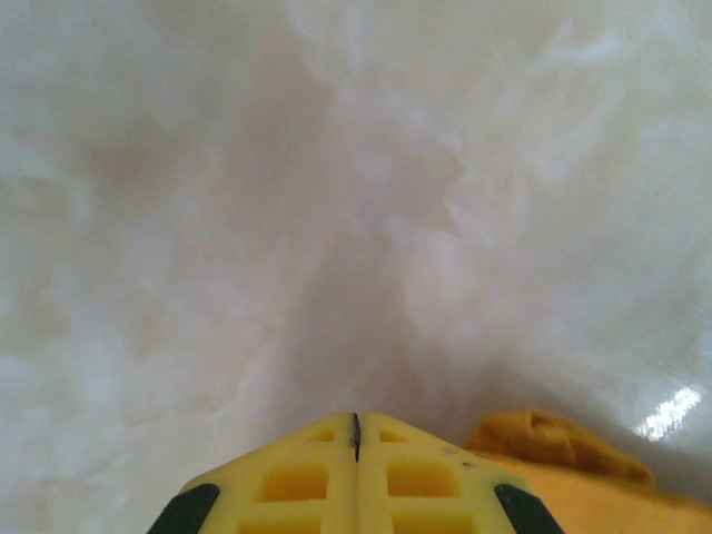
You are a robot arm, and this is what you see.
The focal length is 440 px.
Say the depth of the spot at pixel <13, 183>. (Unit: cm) That's 15.6cm.
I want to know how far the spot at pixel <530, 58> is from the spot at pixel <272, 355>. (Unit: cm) Around 11.6cm.
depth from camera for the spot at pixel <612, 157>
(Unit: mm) I'd say 112mm.
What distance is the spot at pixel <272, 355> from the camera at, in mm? The depth is 146mm.
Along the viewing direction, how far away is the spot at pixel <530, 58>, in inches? It's roughly 4.4in from the lens.
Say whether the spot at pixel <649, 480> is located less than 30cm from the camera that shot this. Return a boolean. true
